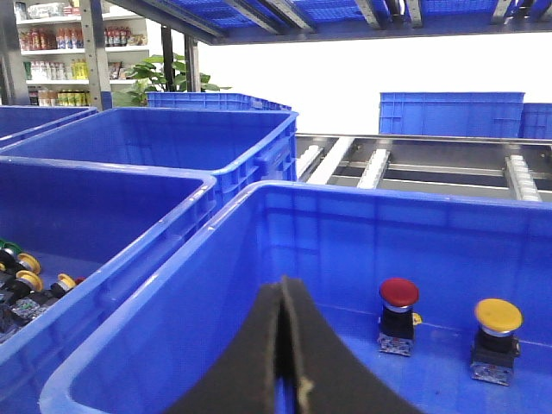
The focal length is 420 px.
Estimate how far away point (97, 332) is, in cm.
28.2
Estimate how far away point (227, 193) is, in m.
0.55
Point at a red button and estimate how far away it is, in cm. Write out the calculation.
Position in the image: (399, 292)
Opposite edges: (379, 292), (418, 292)
Size in the image = 418 - 379 = 39 px
True size ≈ 3.8 cm
Depth = focal length · true size / size in the image = 420 · 3.8 / 39 = 40.9 cm
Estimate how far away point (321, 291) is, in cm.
52.3
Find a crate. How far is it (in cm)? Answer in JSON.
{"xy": [341, 239], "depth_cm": 47.9}
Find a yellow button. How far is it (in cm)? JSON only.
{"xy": [497, 315], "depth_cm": 39.0}
